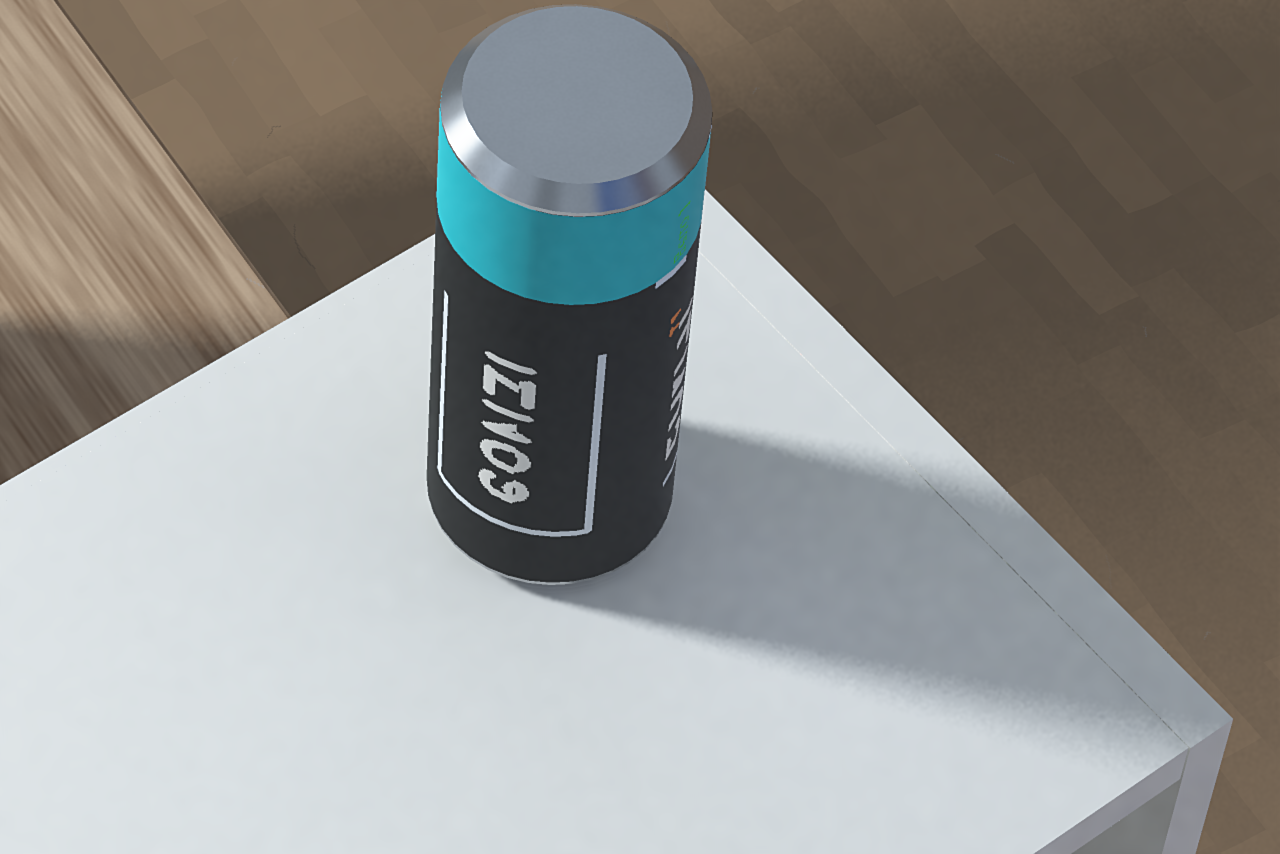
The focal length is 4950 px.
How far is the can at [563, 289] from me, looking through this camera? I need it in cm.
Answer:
Looks like 96.7 cm.
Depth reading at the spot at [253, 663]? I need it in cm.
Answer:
Depth: 103.8 cm.
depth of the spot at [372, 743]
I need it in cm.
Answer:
Estimated at 102.8 cm.
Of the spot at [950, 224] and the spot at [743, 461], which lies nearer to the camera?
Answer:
the spot at [743, 461]
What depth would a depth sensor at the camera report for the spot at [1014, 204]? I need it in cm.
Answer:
The camera is 240.9 cm from the spot at [1014, 204].
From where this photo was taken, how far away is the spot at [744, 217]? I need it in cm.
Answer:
That's 239.5 cm.
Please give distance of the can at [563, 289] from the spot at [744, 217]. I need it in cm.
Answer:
Somewhere around 143.1 cm.
